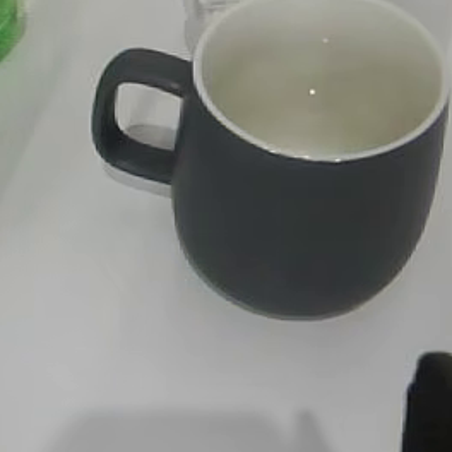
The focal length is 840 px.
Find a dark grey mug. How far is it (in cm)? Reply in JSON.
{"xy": [298, 170], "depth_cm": 22.4}
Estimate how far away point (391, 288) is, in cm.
29.3
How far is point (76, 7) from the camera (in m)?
0.374
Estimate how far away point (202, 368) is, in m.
0.274
